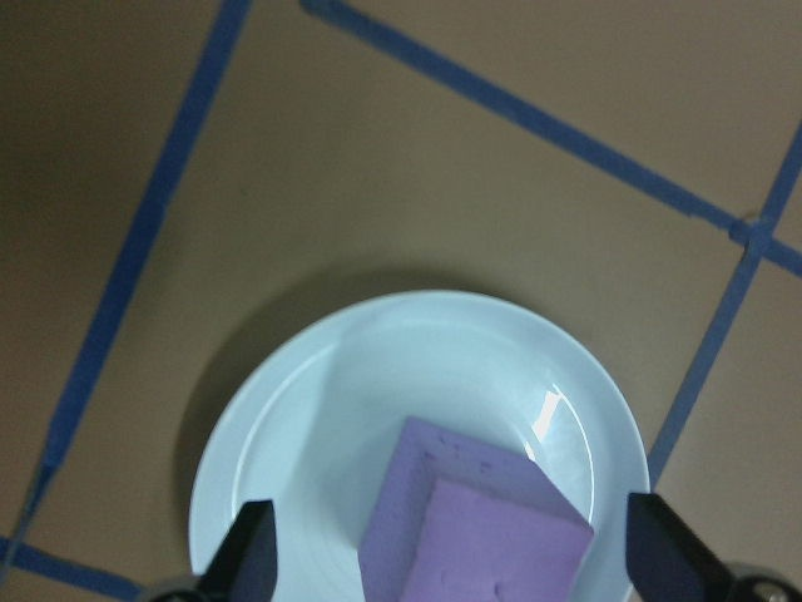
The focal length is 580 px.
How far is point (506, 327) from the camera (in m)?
0.24
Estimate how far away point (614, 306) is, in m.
0.26
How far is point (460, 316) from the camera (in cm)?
23.9
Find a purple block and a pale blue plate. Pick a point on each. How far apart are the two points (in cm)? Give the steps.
Purple block: at (481, 526), depth ~ 18.5 cm
Pale blue plate: at (288, 413), depth ~ 23.3 cm
Gap in the image plane ~ 7.6 cm
Depth gap = 23.3 - 18.5 = 4.8 cm
Total distance = sqrt(gap in the image plane**2 + depth gap**2) = sqrt(7.6**2 + 4.8**2) = 9.0 cm
